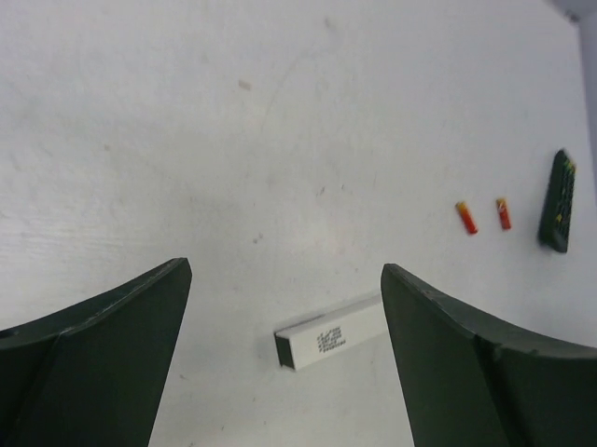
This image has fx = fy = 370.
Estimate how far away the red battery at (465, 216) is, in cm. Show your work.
Actual size ≈ 4.3 cm
Edge pixels: (459, 202), (474, 233)
Size in the image = √((474 - 459)² + (233 - 202)²) = 34 px
Depth = focal length · actual size / size in the image = 370 · 4.3 / 34 = 46.8 cm
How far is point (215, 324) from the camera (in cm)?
27.0
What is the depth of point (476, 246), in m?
0.45
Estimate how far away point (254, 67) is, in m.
0.31
